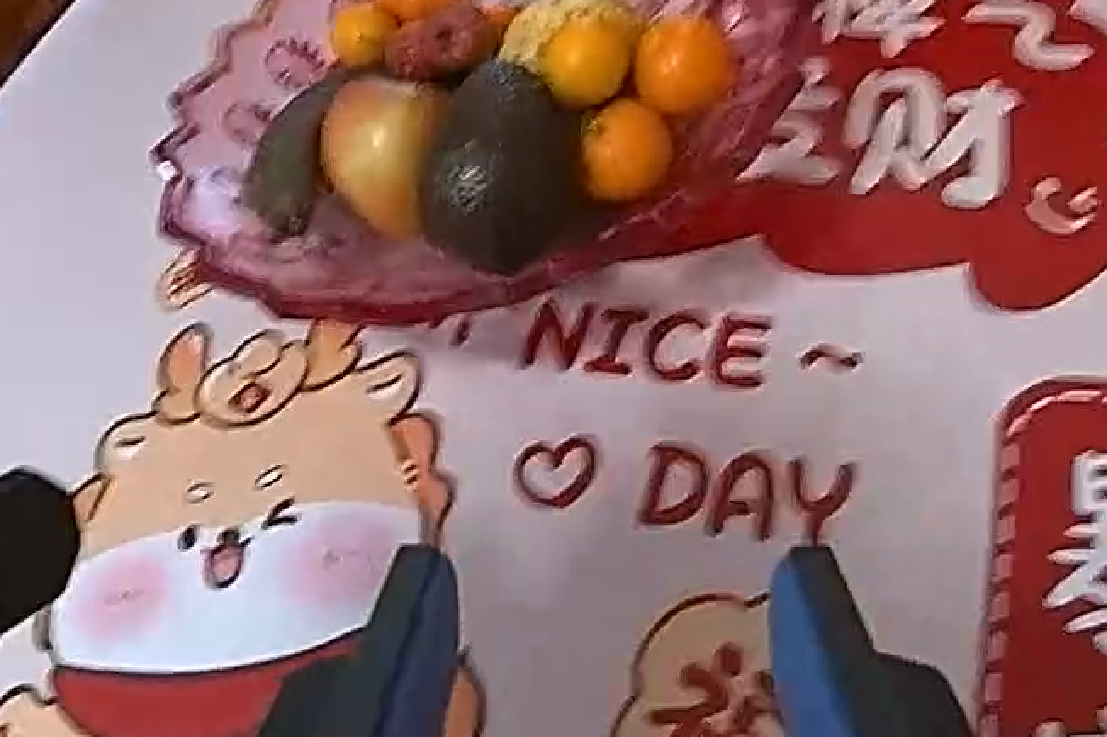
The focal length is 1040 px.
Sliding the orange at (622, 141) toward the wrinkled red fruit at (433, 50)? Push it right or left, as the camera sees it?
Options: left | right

left

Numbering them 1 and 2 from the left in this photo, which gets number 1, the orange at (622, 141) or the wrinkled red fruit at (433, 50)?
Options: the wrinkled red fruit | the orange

the wrinkled red fruit

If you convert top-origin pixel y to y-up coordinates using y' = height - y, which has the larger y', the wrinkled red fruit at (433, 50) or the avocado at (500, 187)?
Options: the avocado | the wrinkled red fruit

the wrinkled red fruit

